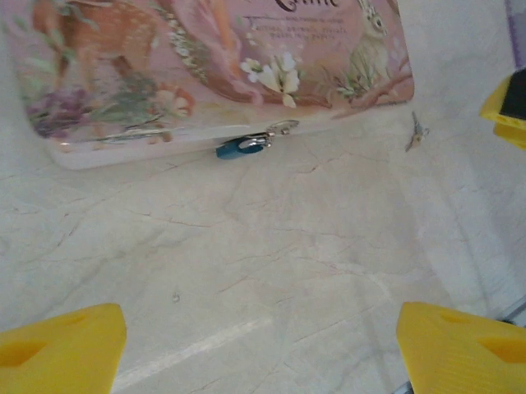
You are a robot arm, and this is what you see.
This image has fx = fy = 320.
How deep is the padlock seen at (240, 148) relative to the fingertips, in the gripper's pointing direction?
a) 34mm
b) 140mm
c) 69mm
b)
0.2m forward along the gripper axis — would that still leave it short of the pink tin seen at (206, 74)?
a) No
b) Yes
a)
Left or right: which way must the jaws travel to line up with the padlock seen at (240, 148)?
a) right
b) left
b)
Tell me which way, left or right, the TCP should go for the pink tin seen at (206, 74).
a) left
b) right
a)
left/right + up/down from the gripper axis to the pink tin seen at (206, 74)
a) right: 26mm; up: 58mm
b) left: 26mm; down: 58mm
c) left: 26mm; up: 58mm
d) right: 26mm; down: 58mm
c)
